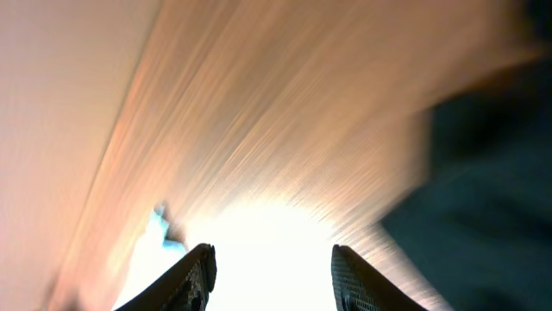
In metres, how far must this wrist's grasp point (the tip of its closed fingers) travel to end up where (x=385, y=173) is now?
0.166

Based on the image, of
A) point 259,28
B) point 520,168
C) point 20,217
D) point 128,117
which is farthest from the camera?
point 20,217

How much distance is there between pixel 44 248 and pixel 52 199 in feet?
0.621

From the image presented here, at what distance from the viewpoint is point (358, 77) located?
23.9cm

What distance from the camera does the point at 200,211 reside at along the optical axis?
37.5cm

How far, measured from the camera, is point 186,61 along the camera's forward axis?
37.1 centimetres

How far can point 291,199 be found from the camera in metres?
0.287

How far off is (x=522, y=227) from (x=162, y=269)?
44.6 centimetres

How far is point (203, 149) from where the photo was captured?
36.4 cm

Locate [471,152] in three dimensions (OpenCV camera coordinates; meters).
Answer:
(0.139, -0.001, 0.195)

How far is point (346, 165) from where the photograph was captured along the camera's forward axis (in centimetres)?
25.1

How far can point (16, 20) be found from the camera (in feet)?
1.035

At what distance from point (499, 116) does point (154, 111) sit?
409 mm

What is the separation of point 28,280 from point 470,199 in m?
0.953

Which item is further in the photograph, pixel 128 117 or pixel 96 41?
pixel 128 117

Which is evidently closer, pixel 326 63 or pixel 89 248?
pixel 326 63

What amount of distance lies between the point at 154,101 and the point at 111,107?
0.379 ft

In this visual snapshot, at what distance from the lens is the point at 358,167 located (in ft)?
0.802

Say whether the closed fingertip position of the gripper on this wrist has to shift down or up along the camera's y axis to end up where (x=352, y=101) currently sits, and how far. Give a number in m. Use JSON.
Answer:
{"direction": "up", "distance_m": 0.081}

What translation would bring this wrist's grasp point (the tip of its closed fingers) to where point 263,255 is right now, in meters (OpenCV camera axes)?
(-0.011, 0.078, 0.220)

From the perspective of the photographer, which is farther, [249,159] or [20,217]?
[20,217]

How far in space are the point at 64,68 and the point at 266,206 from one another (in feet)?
1.121

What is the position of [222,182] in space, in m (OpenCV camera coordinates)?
(-0.063, 0.035, 0.347)

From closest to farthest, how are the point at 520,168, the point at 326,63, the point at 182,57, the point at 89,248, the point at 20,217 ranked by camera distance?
1. the point at 520,168
2. the point at 326,63
3. the point at 182,57
4. the point at 20,217
5. the point at 89,248

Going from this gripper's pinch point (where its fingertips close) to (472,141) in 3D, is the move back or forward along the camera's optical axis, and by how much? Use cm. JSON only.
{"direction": "forward", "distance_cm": 9.9}

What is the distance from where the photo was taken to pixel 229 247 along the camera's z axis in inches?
13.63

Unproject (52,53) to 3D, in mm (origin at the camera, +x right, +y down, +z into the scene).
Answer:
(-288, -132, 360)
